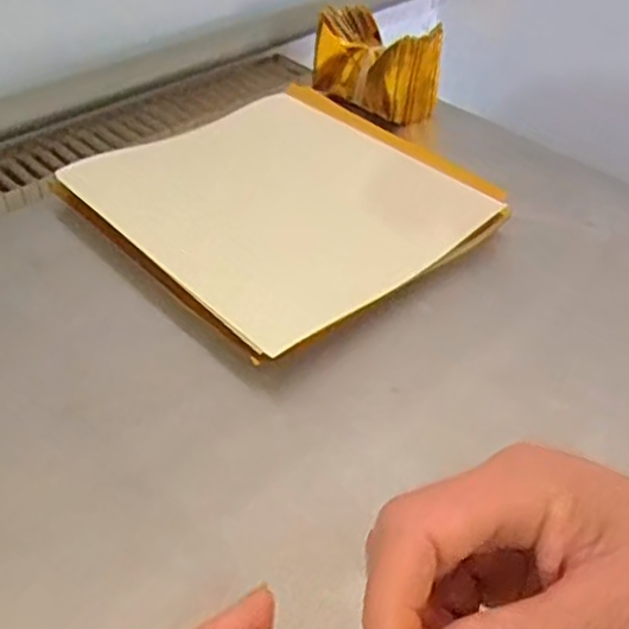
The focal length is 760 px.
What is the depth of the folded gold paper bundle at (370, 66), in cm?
67.7
